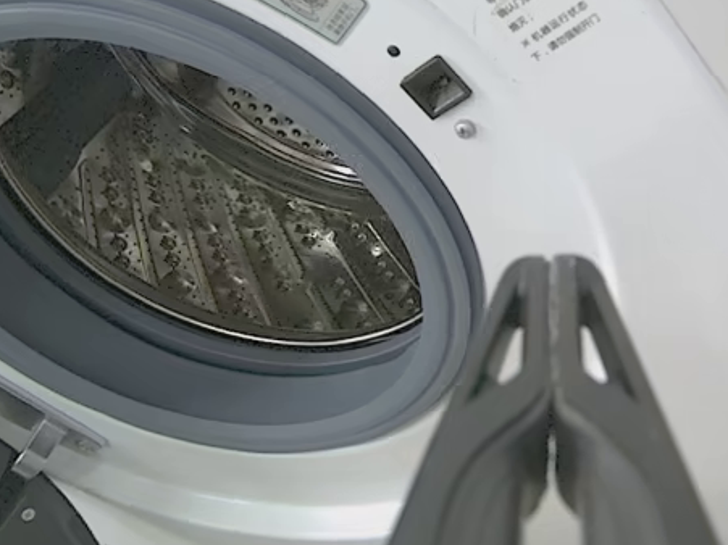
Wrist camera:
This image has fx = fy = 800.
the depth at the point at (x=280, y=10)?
0.326 metres
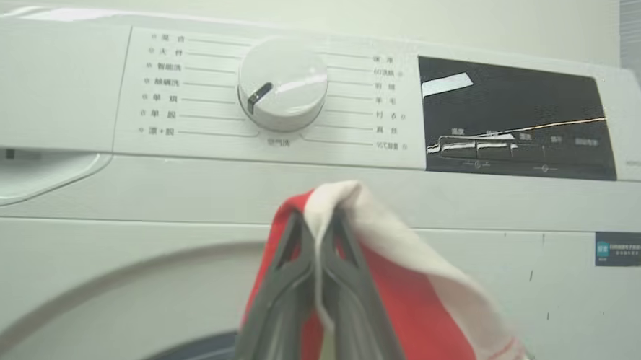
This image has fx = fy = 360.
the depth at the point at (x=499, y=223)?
0.242 metres
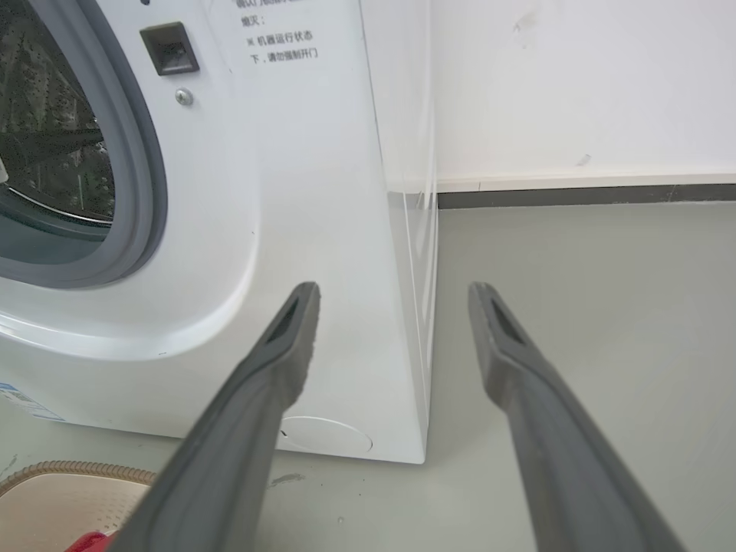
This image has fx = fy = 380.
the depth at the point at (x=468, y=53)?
0.664 metres
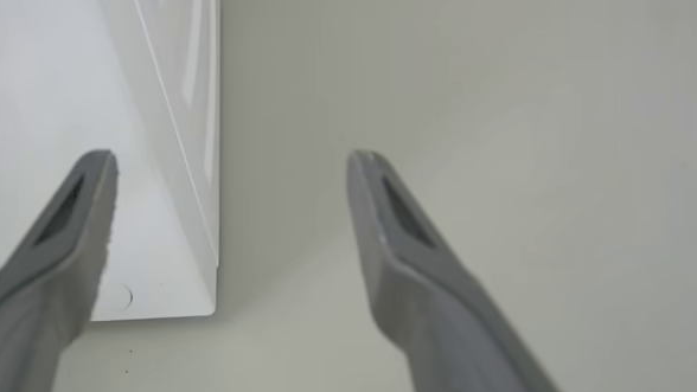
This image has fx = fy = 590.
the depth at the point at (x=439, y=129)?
0.636 metres
